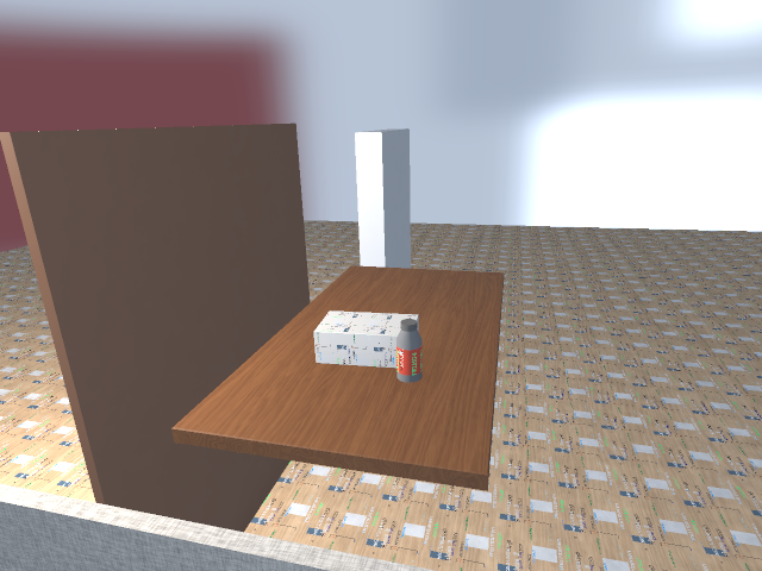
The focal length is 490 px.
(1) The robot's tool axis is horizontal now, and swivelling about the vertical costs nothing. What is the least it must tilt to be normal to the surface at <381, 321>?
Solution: 90°
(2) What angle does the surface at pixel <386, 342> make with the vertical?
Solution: 1°
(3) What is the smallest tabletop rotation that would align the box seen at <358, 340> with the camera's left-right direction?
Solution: 11°
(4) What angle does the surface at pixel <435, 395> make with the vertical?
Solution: 90°
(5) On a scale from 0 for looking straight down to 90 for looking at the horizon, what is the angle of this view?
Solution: 71°
